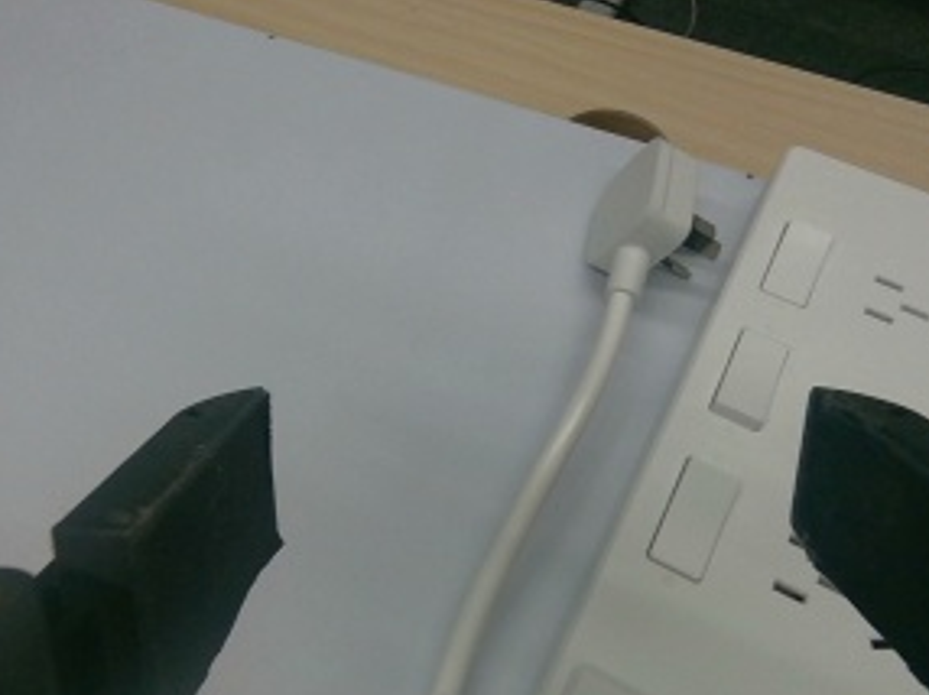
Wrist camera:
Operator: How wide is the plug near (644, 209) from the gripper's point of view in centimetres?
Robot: Approximately 4.3 centimeters
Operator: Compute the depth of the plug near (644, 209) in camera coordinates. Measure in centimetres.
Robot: Approximately 20.8 centimeters
